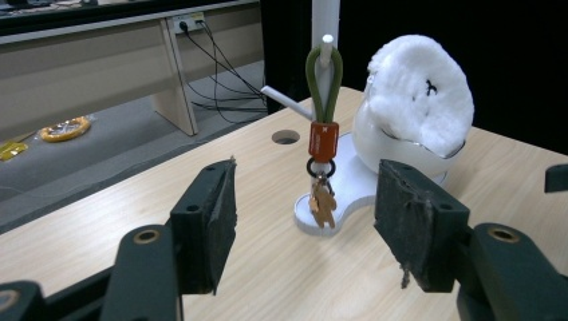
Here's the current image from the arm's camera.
depth of the point at (127,34): 135.6cm
depth to the point at (403,306): 25.8cm
nearer to lens (the point at (296,154) / the point at (64,165)): The point at (296,154)
deeper of the point at (370,230) and the point at (137,126): The point at (137,126)
estimated depth of the point at (255,249): 31.6cm
the point at (127,34) to the point at (137,126) straight line: 74.3cm
straight-line distance the point at (255,249) to the point at (296,154): 18.8cm
distance from the point at (403,306) to the point at (64,165): 190.6cm
